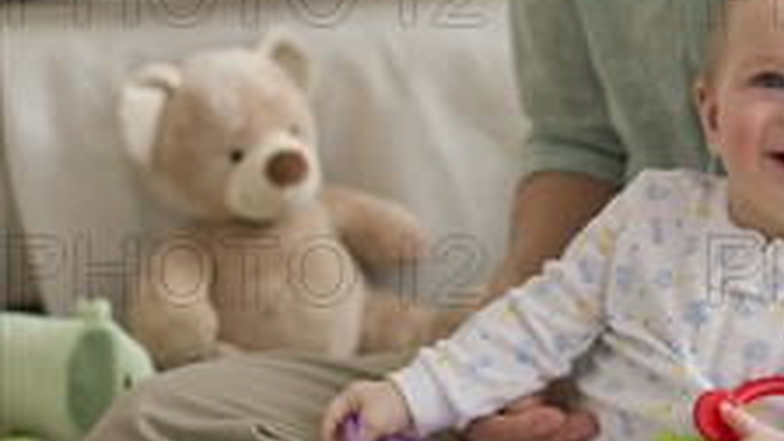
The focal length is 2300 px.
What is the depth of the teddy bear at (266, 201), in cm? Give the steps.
Edges: (129, 318), (453, 318)
Physical span ~ 30.1 cm
Apparent span = 453 - 129 = 324 px
Distance from the camera = focal length * physical span / apparent span = 2300 * 30.1 / 324 = 213.7 cm
